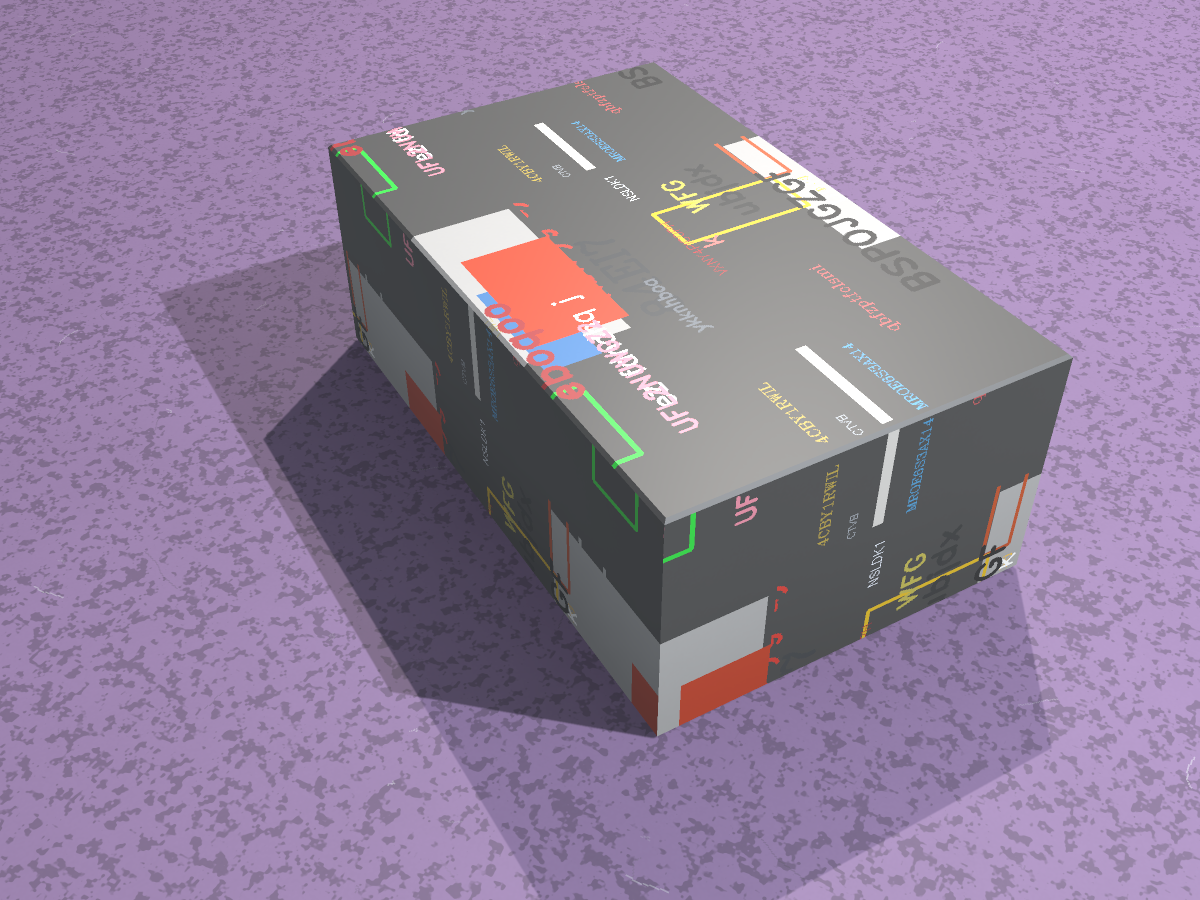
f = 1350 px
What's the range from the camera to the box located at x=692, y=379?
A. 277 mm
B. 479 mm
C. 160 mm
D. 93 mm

A. 277 mm

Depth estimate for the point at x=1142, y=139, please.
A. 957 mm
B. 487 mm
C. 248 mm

B. 487 mm

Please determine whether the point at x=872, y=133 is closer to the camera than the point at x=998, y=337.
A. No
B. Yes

A. No

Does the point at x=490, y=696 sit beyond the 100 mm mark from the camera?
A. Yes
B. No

A. Yes

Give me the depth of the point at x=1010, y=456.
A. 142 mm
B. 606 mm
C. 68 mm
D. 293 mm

D. 293 mm

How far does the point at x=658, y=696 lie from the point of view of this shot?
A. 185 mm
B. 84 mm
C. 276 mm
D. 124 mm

C. 276 mm

